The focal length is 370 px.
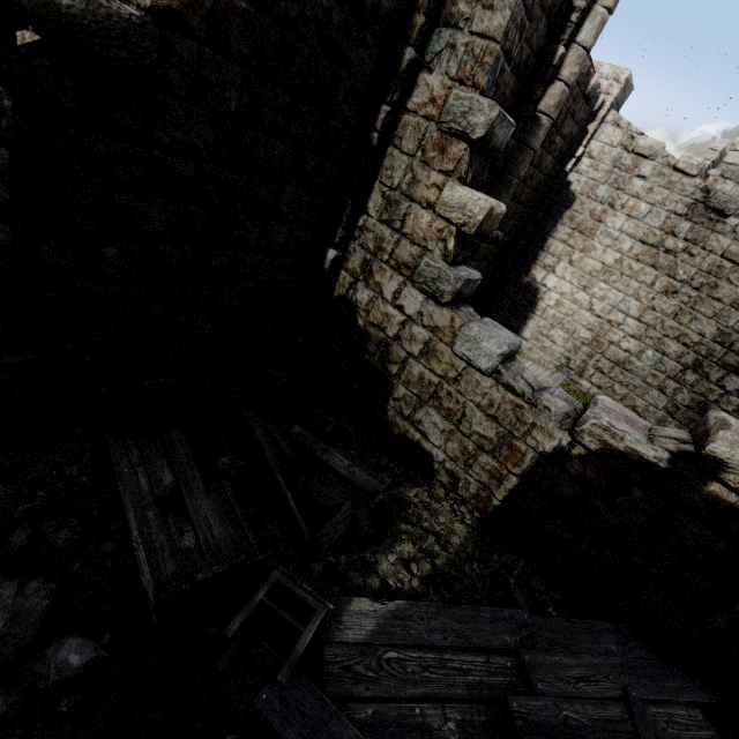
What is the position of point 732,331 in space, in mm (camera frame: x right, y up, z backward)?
(10082, 1042, -10258)

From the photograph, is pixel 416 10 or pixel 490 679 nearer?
pixel 490 679

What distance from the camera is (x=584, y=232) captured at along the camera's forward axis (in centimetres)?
1180

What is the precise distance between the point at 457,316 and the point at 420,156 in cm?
224

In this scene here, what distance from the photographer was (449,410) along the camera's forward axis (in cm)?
544

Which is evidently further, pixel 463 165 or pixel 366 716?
pixel 463 165

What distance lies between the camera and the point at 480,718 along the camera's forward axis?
3090 mm

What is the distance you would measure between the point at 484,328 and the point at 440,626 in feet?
11.4

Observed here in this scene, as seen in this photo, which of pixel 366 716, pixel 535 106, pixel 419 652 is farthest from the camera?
pixel 535 106

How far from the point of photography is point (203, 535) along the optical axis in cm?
348

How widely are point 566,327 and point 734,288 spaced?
419cm

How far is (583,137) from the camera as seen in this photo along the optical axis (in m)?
11.2

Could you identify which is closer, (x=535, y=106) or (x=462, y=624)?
(x=462, y=624)

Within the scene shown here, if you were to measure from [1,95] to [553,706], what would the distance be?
6001 mm

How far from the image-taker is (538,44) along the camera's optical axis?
7.02 meters

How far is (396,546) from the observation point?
14.8 feet

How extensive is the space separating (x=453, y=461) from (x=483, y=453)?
0.51 meters

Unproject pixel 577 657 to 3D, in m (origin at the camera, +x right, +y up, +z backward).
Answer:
(2.18, -3.01, -3.86)

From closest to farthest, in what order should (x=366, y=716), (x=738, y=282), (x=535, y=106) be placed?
(x=366, y=716)
(x=535, y=106)
(x=738, y=282)

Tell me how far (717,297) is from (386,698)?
12916mm

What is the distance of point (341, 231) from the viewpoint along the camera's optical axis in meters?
5.70

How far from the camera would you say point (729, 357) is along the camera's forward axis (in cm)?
1039

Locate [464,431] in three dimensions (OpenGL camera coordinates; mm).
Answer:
(1382, -896, -5359)
